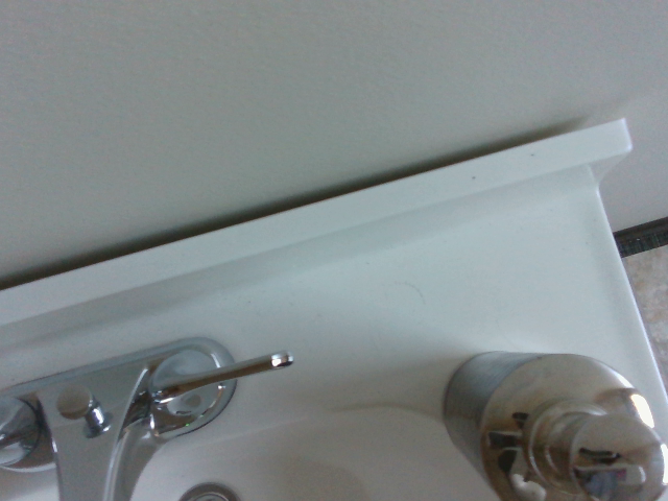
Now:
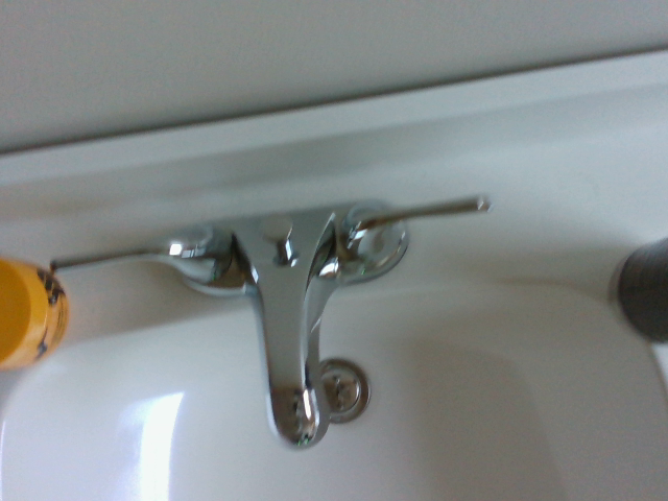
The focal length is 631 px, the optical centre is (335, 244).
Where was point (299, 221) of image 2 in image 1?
[111, 380]
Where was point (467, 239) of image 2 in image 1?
[297, 368]
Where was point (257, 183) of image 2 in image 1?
[70, 335]
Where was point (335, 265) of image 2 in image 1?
[152, 424]
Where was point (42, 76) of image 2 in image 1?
out of view
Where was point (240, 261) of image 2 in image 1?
[44, 439]
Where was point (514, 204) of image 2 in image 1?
[340, 325]
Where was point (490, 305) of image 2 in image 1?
[327, 435]
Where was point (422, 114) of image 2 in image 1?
[225, 256]
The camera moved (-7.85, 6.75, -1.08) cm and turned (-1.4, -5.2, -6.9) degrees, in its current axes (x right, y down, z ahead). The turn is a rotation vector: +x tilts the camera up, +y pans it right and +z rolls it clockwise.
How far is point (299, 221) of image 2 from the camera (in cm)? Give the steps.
Match in image 1: (111, 380)
Lens distortion: small
Without the rotation = (111, 380) rotated by (1.4, 5.2, 6.9) degrees = (161, 337)
Parallax in x = 161 − 299 = -138 px
Pixels from centre = 161 − 335 = -174 px
Depth = (focal length × move right − pixels from centre × move ahead) ÷ parallax = (631 × (-7.85) − (-174) × (-1.08)) ÷ (-138) = (-4953.35 − 187.92) ÷ (-138) = -5141.27 ÷ (-138) = 37.3 cm
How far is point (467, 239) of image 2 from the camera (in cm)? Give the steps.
Match in image 1: (297, 368)
Lens distortion: small
Without the rotation = (297, 368) rotated by (1.4, 5.2, 6.9) degrees = (341, 350)
Parallax in x = 341 − 467 = -126 px
Pixels from centre = 341 − 335 = 6 px
Depth = (focal length × move right − pixels from centre × move ahead) ÷ parallax = (631 × (-7.85) − 6 × (-1.08)) ÷ (-126) = (-4953.35 − (-6.48)) ÷ (-126) = -4946.87 ÷ (-126) = 39.3 cm
